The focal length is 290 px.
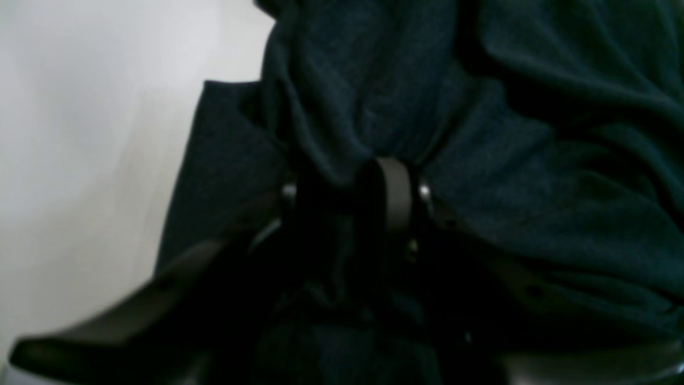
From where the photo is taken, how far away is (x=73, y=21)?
0.117 m

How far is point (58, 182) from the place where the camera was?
10.3 centimetres

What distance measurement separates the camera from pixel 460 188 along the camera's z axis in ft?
0.415

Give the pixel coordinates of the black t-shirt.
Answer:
[481, 160]

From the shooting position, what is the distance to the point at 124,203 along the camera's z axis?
0.105m

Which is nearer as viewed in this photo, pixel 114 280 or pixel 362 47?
pixel 114 280

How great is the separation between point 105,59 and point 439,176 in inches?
5.71

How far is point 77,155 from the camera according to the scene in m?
0.106

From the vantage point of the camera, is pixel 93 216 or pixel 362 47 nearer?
pixel 93 216

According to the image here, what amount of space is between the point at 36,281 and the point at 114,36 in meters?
0.097

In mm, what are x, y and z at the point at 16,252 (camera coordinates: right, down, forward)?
(-113, 19, 97)

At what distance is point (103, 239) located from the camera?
0.102m

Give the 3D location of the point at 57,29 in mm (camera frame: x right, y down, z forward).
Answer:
(-118, -68, 115)

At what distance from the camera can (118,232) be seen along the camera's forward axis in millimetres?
103

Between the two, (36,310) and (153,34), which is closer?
(36,310)

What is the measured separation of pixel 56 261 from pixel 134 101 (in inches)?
2.50

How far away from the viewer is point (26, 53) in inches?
4.38

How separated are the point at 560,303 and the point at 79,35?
18.3 centimetres
